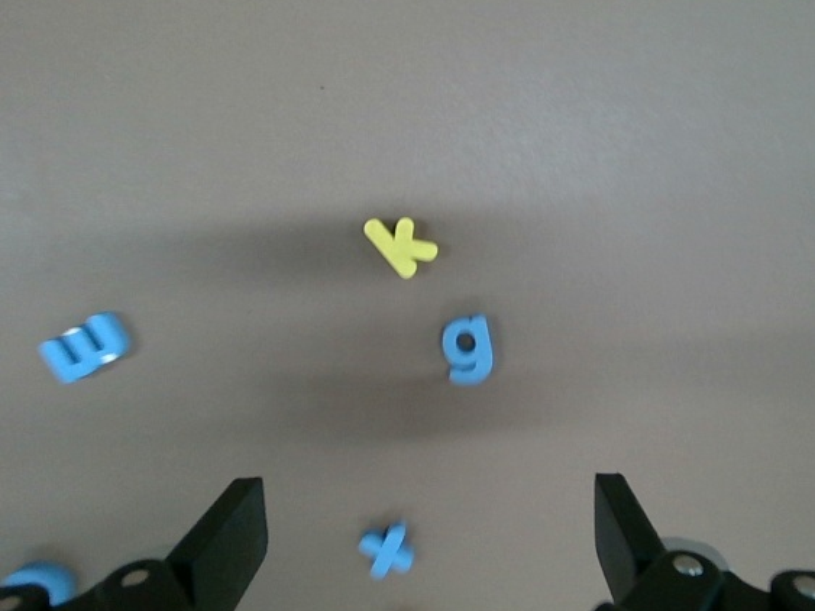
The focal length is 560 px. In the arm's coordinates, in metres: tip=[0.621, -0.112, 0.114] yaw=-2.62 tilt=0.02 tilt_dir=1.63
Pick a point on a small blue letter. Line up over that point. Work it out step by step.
Small blue letter: at (471, 361)
Where the gripper would land: (445, 367)
Gap right in the image ≈ 0.012 m
Gap up in the image ≈ 0.006 m
Image right, in the arm's axes = (cos(yaw), sin(yaw)) = (cos(-2.62), sin(-2.62)) = (-0.867, -0.498)
Image up, in the arm's axes = (-sin(yaw), cos(yaw)) = (0.498, -0.867)
Move = gap right * image right + gap up * image up = 0.012 * (-0.867, -0.498) + 0.006 * (0.498, -0.867) = (-0.007, -0.011) m
Goal = tip + move = (0.621, -0.112) + (-0.007, -0.011) = (0.614, -0.123) m
Length of the move = sqrt((-0.007)^2 + (-0.011)^2) = 0.013 m
Lined up before the move (within 0.02 m)? 0.013 < 0.02, so yes
